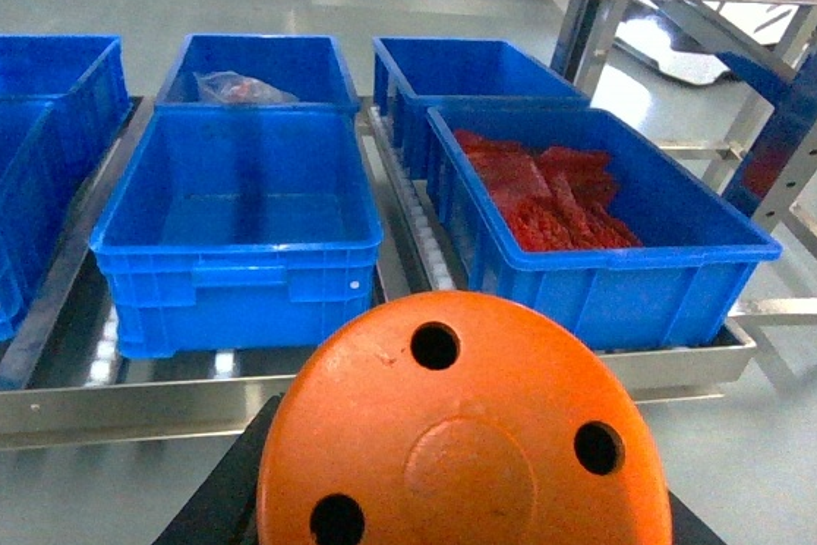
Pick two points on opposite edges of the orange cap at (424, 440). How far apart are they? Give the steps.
True size ~ 4.5 cm
Endpoints: (265, 440), (653, 440)
Size in pixels = 653 - 265 = 388 px
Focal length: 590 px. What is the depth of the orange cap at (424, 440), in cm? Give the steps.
Depth = focal length * true size / size in pixels = 590 * 4.5 / 388 = 6.8 cm
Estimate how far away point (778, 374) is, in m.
1.228
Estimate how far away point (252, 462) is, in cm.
7.3
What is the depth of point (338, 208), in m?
1.041
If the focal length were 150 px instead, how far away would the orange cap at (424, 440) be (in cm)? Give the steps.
Depth = focal length * true size / size in pixels = 150 * 4.5 / 388 = 1.7 cm
